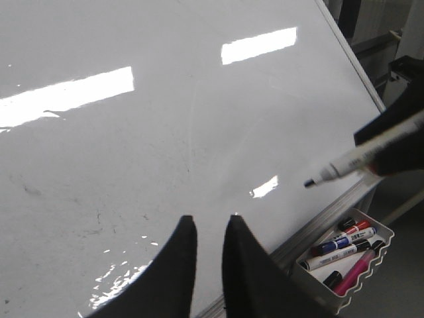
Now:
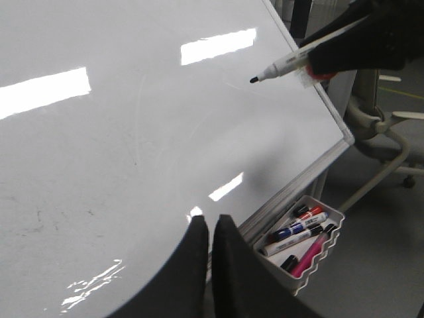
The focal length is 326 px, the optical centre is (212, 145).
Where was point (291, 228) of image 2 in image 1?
[336, 243]
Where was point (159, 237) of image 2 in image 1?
[208, 246]
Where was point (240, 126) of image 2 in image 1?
[291, 136]
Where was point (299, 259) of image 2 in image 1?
[343, 276]
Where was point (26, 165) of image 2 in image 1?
[88, 168]
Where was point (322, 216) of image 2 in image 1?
[369, 231]
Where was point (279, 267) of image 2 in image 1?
[321, 282]
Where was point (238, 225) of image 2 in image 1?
[285, 238]
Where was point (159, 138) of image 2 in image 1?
[211, 145]
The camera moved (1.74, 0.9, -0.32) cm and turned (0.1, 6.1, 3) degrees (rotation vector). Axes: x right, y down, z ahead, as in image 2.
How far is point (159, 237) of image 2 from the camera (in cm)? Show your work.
Match in image 1: (208, 246)
Lens distortion: small
With the camera's turn undone = (208, 246) rotated by (-0.1, -6.1, -3) degrees = (178, 248)
Shift in x = 178 - 159 = 19 px
Pixels from centre = 178 - 212 = -34 px
Depth = (focal length * move right - pixels from centre * move ahead) / shift = (326 * 1.74 - (-34) * (-0.32)) / 19 = (567.24 - 10.88) / 19 = 556.36 / 19 = 29.3 cm
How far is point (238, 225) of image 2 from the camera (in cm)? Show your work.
Match in image 1: (285, 238)
Lens distortion: small
With the camera's turn undone = (285, 238) rotated by (-0.1, -6.1, -3) degrees = (254, 234)
Shift in x = 254 - 238 = 16 px
Pixels from centre = 254 - 212 = 42 px
Depth = (focal length * move right - pixels from centre * move ahead) / shift = (326 * 1.74 - 42 * (-0.32)) / 16 = (567.24 - (-13.44)) / 16 = 580.68 / 16 = 36.3 cm
